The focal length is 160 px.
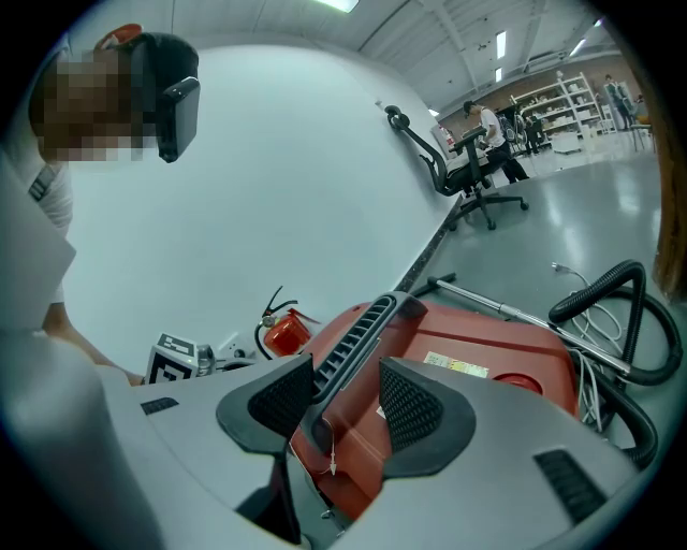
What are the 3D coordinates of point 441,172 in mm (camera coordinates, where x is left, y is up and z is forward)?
(-664, 718, 919)

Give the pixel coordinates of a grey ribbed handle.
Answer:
(350,343)

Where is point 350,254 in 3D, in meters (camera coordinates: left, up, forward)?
(-0.020, 0.097, 0.724)

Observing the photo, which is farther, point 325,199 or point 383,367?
point 325,199

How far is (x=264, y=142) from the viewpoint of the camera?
53.1cm

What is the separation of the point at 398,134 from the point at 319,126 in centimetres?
80.9

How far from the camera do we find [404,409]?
2.86 inches

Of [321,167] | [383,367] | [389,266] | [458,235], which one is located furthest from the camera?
[458,235]

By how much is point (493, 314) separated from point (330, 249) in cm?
67.5

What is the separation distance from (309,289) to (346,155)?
73.5 cm

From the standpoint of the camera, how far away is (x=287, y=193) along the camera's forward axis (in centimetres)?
58.4

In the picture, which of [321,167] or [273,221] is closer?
[273,221]

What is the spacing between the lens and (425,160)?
41.61 inches

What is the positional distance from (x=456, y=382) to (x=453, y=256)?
1094mm

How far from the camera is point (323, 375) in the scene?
0.101 meters

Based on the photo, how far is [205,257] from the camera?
42.2 cm

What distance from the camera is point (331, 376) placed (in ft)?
0.328

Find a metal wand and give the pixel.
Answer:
(503, 305)

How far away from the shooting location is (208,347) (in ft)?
0.625
